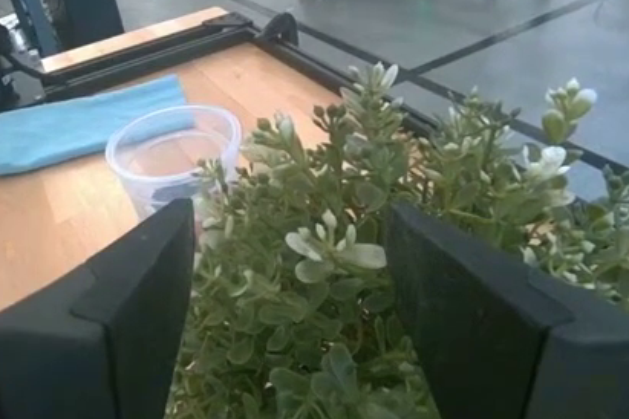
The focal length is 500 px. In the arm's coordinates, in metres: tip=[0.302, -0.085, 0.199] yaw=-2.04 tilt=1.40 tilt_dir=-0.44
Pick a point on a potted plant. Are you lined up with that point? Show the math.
Potted plant: pixel (337, 250)
Where the gripper would land if lowered vertically: (300, 261)
Error right in the picture ≈ 0.009 m
Error up in the picture ≈ 0.002 m
Picture right, in the arm's axes = (cos(yaw), sin(yaw)) = (cos(-2.04), sin(-2.04)) = (-0.452, -0.892)
Picture up, in the arm's axes = (-sin(yaw), cos(yaw)) = (0.892, -0.452)
Move = error right × picture right + error up × picture up = 0.009 × (-0.452, -0.892) + 0.002 × (0.892, -0.452) = (-0.002, -0.009) m
New position = tip + move = (0.302, -0.085) + (-0.002, -0.009) = (0.300, -0.094) m
Distance to move = √((-0.002)² + (-0.009)²) = 0.009 m
Lined up (within 0.02 m)? 0.009 < 0.02, so yes
